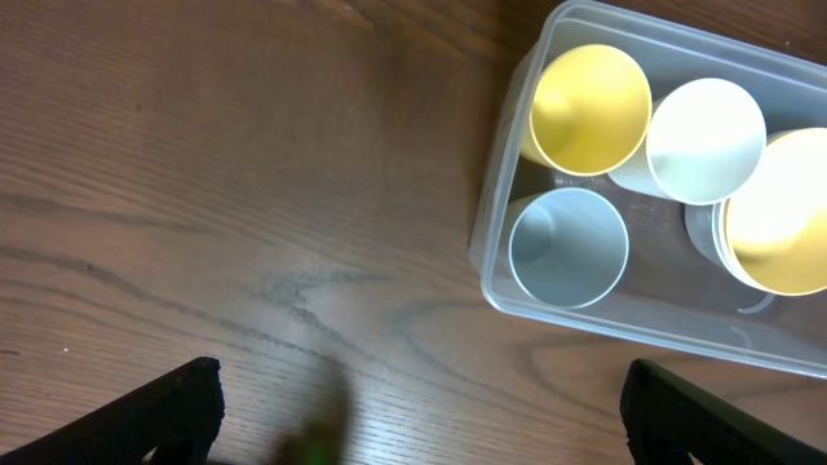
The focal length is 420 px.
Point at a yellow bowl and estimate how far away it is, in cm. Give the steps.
Pixel: (777, 212)
Edges: (775, 136), (775, 292)
Span in the image = 292 − 136 = 156 px
Real span ≈ 11.5 cm
Depth = focal length × real span / span in the image = 420 × 11.5 / 156 = 31.0 cm
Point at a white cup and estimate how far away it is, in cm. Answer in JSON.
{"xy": [564, 240], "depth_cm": 32.3}
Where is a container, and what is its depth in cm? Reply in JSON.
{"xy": [679, 305], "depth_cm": 36.4}
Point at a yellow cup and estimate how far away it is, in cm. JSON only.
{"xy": [589, 118], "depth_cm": 30.2}
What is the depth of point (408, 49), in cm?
32.1
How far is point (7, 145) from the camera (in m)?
0.304
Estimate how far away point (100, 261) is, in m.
0.319
